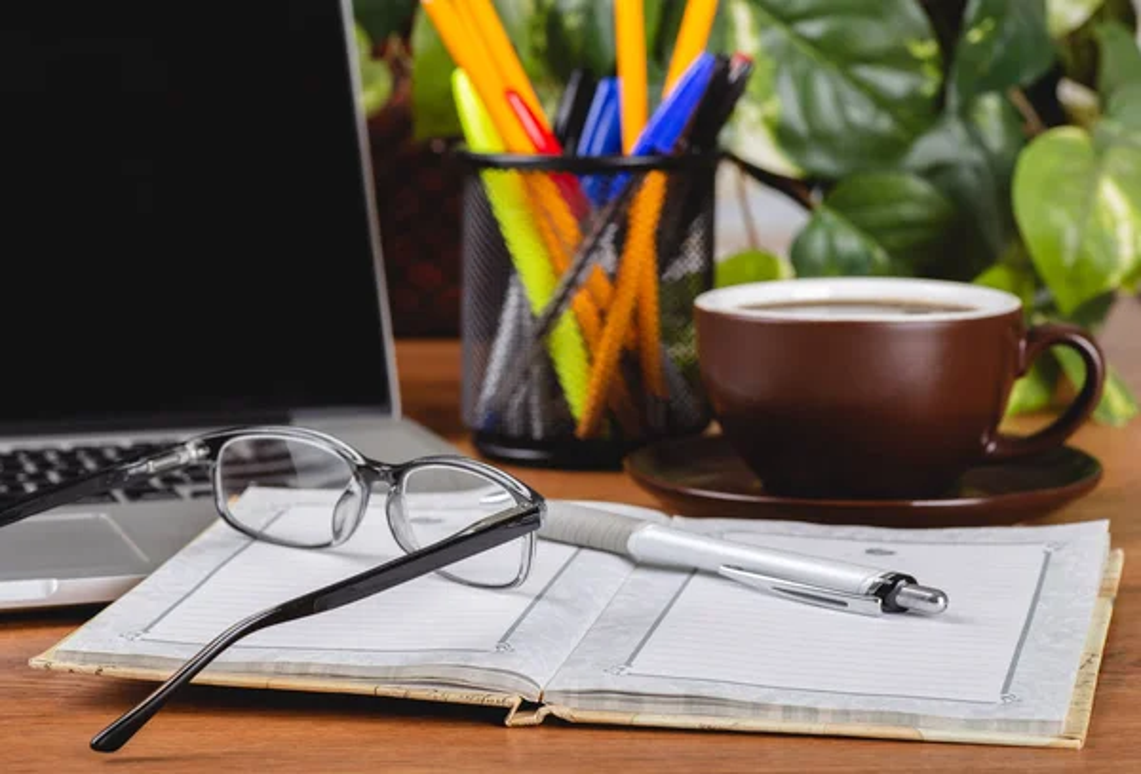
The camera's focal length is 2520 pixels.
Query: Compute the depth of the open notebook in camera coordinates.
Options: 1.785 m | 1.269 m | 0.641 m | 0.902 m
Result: 0.641 m
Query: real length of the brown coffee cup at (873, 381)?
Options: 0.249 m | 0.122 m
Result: 0.122 m
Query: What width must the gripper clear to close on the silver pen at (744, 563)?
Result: 0.010 m.
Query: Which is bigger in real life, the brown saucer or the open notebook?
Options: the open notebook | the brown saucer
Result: the open notebook
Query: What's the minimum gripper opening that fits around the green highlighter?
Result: 0.011 m.
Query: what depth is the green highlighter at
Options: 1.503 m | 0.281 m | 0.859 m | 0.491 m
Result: 0.859 m
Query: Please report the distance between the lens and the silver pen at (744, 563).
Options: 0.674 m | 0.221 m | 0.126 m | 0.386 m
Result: 0.674 m
